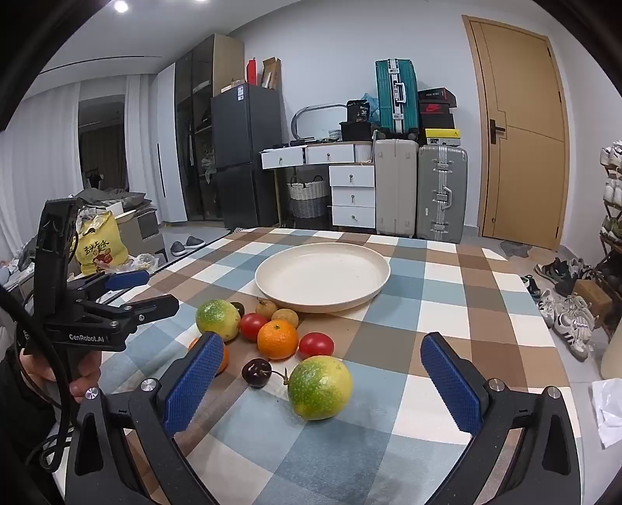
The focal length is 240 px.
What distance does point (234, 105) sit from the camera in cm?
204.4

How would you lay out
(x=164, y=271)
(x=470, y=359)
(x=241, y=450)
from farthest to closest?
(x=164, y=271)
(x=470, y=359)
(x=241, y=450)

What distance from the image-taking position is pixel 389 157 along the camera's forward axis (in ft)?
5.36

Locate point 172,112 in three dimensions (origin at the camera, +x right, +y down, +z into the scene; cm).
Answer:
(-239.4, -249.1, 260.9)

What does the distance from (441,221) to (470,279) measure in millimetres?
1505

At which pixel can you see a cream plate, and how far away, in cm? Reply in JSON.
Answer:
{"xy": [323, 274], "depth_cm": 44.0}

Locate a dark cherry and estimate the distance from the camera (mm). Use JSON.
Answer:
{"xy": [256, 372], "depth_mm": 210}

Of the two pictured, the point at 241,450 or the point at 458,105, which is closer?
the point at 241,450

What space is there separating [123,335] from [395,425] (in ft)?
0.76

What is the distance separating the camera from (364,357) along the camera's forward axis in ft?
0.82

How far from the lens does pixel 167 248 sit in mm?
2424

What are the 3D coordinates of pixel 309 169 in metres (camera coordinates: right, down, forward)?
(-0.159, -1.189, 2.693)

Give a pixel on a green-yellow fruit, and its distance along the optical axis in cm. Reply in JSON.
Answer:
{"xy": [319, 387], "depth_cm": 16.1}

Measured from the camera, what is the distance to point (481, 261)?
0.44 metres

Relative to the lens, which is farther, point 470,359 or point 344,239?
point 344,239

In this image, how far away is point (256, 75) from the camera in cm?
219.5

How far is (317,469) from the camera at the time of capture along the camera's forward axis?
5.47 inches

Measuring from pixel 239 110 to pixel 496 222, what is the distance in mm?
3113

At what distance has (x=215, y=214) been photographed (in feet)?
10.21

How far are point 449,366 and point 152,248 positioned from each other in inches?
90.96
